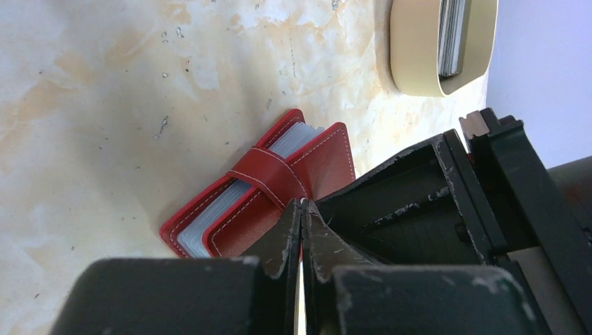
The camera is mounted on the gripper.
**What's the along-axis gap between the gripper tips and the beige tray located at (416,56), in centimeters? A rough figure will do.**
14cm

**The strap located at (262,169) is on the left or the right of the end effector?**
Left

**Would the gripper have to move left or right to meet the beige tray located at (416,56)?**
Right

